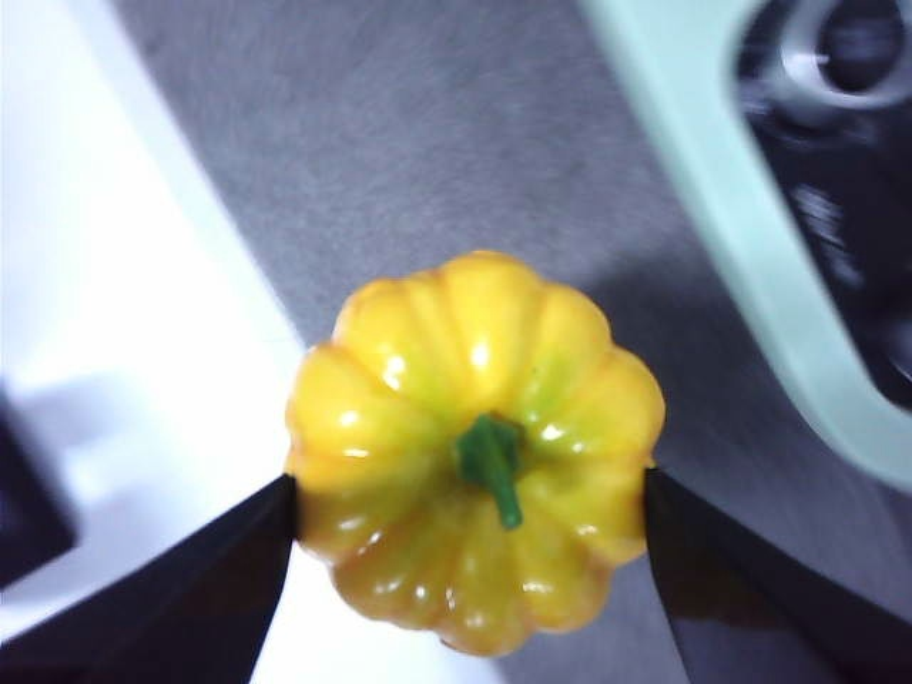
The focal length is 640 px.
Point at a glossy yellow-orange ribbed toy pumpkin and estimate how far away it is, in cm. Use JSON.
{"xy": [478, 449], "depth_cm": 11.1}
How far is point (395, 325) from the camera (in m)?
0.114
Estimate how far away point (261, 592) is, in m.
0.105
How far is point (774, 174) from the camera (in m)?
0.178
